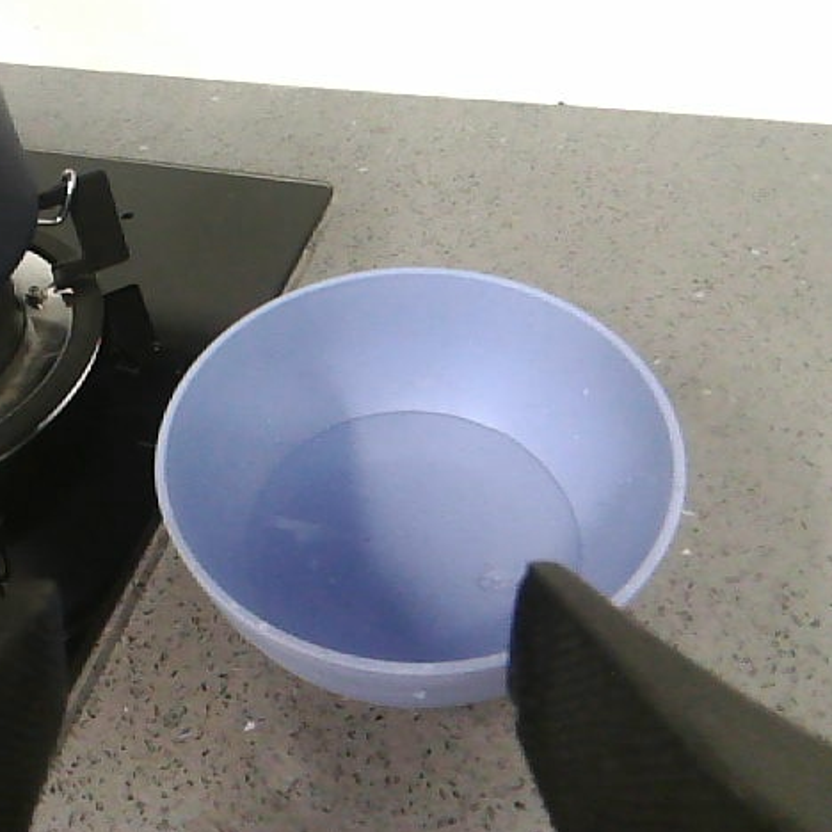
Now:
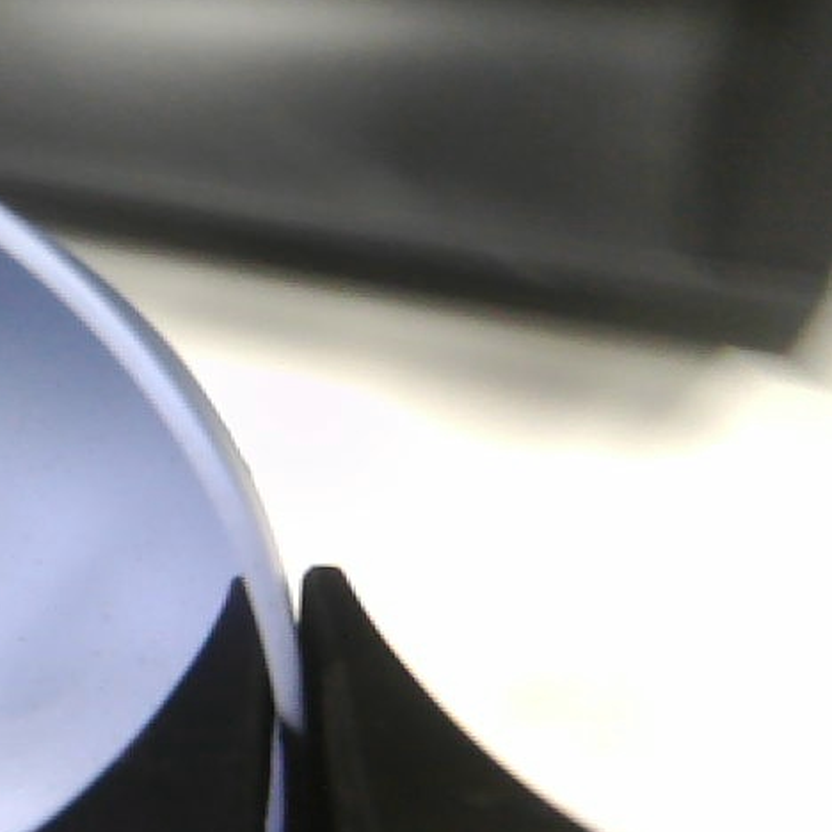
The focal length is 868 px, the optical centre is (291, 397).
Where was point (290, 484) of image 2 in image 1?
out of view
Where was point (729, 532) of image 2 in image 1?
out of view
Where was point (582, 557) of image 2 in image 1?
out of view
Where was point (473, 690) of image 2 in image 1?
out of view
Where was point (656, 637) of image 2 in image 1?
out of view
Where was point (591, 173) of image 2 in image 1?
out of view
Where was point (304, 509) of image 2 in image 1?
out of view
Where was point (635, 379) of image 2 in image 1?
out of view
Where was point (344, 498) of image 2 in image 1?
out of view
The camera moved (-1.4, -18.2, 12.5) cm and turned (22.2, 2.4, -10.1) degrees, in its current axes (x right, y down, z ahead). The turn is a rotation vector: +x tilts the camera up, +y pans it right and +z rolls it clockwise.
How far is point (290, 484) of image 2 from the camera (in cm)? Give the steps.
In image 1: out of view, so can't triangulate
Depth by eye ≈ 39.0 cm
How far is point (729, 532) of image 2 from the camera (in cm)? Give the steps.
In image 1: out of view, so can't triangulate
Depth by eye ≈ 32.3 cm
